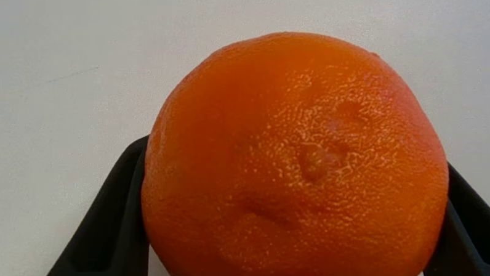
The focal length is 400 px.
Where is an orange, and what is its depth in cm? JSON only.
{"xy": [296, 183], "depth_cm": 6.8}
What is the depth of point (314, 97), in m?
0.07
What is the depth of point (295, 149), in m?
0.07
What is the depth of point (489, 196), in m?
0.16
